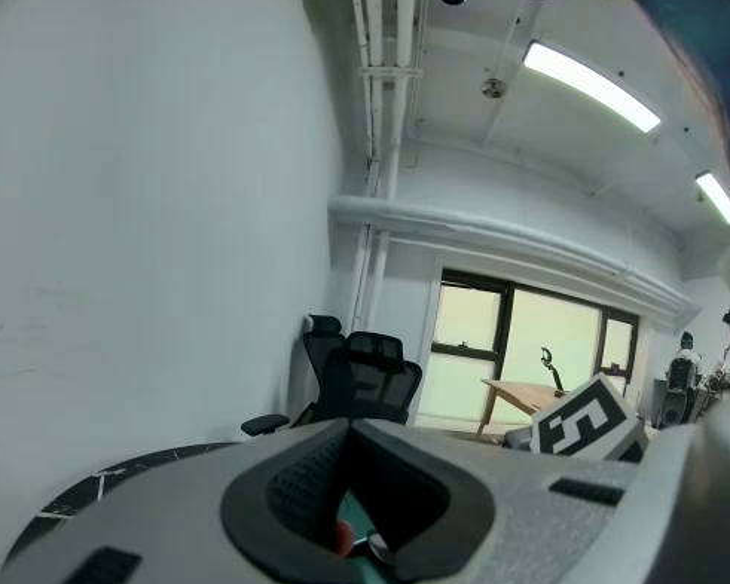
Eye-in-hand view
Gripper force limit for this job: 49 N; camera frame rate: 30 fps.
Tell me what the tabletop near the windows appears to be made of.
It appears to be made of light-coloured wood.
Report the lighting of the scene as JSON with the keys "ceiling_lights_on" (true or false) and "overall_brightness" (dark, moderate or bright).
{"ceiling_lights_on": true, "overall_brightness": "bright"}
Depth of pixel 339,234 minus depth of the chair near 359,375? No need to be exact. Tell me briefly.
Around 50 inches deeper.
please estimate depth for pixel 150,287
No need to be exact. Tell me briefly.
Depth: 17 inches.
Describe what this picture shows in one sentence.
A wide-angle view past a dark gripper shows a white-walled room with black office chairs, a wooden desk by the windows, a box with a black-and-white marker, and exposed pipes near the ceiling.
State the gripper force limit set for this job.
The gripper force limit is set to 49 N.
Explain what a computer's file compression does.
File compression encodes data more compactly so that it takes up less storage space or can be sent faster.
